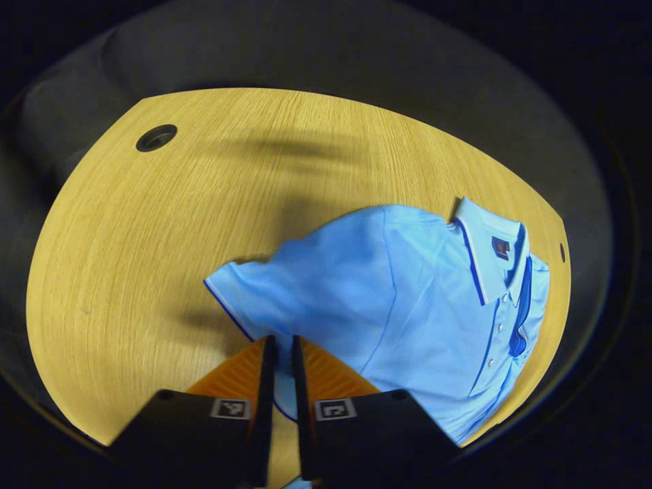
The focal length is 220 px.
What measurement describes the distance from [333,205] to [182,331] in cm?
16.2

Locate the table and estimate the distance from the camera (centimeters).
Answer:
[154, 223], 13.8 centimeters

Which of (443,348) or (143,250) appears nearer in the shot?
(143,250)

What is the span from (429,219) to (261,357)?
0.181 metres

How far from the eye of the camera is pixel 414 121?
0.840 feet

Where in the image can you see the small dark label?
(502,248)

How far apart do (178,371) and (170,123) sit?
31.0 cm

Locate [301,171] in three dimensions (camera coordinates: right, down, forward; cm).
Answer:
(-1.9, -7.3, 18.2)

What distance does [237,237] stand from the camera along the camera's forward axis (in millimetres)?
150

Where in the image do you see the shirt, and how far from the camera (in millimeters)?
[413,305], 158 millimeters

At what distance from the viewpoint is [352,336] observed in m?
0.143

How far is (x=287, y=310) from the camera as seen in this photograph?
0.142 meters

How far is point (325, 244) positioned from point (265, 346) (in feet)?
0.300

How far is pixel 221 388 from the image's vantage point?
69 mm

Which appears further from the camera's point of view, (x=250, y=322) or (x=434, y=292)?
(x=434, y=292)

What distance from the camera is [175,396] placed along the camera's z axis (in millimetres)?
49

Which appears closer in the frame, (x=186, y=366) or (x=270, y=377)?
(x=270, y=377)

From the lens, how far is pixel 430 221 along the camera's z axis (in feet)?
0.599

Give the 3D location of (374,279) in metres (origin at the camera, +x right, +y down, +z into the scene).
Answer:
(0.037, 0.029, 0.159)

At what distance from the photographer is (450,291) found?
16.8 cm
